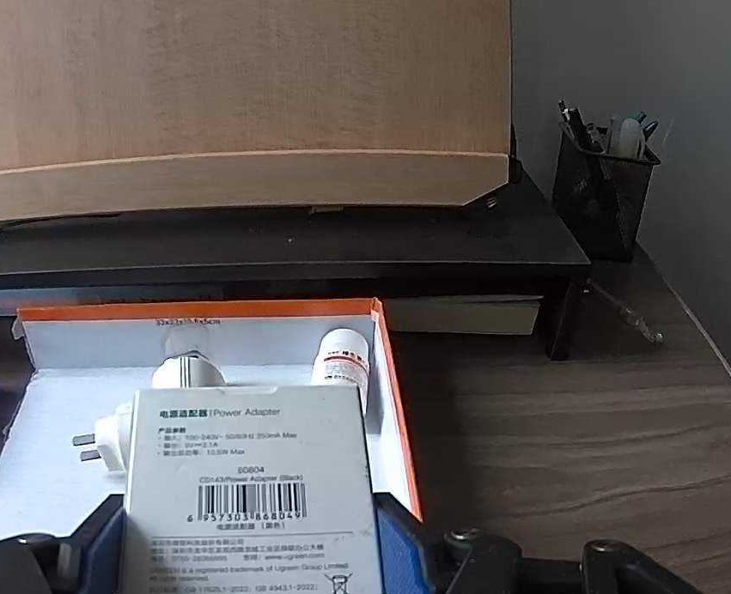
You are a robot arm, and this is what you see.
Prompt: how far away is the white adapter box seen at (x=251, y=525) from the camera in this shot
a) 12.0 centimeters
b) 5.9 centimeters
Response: a) 12.0 centimeters

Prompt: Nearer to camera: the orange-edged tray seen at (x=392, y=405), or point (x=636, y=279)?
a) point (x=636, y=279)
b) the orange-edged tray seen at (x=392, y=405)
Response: b) the orange-edged tray seen at (x=392, y=405)

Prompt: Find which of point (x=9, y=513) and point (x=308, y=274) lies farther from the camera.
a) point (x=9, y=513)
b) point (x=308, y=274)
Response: b) point (x=308, y=274)

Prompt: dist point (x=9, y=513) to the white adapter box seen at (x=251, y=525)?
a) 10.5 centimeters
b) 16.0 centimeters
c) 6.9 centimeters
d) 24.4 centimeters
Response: d) 24.4 centimeters

